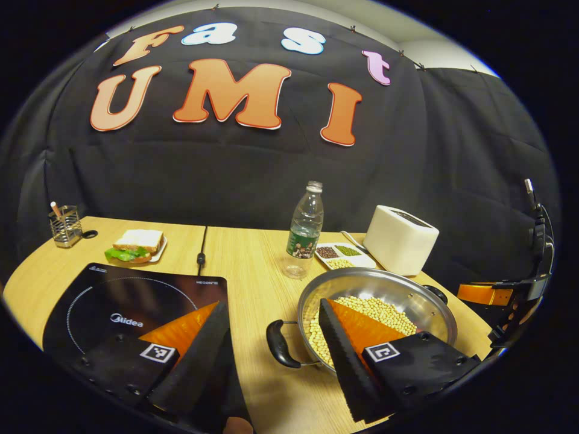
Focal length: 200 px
Could you estimate how far the black induction cooktop at column 124, row 301 is from the camera, in cm? Number only. 16.5
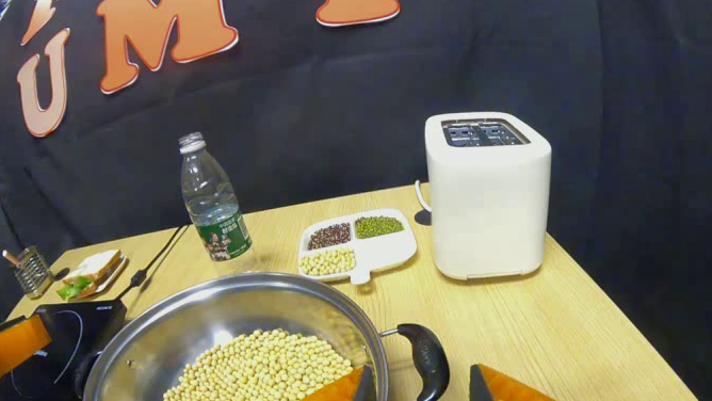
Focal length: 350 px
Could you estimate how far the point at column 641, row 289 is from the camera, in cm? Number only. 53.7
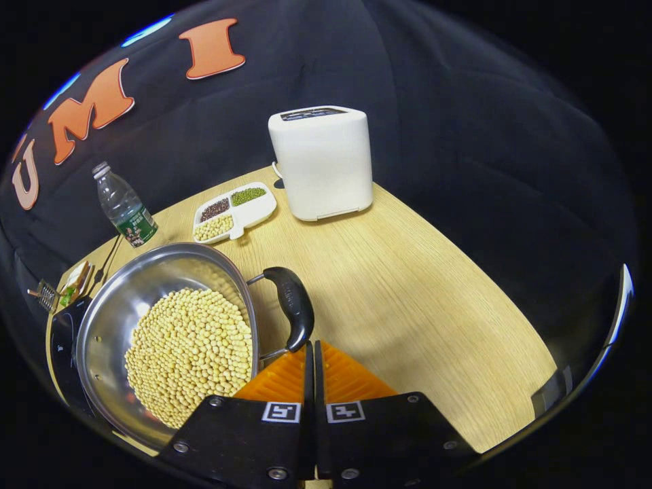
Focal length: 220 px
Could you estimate how far the point at column 324, row 268 is from the camera, in cm? Number only. 24.3
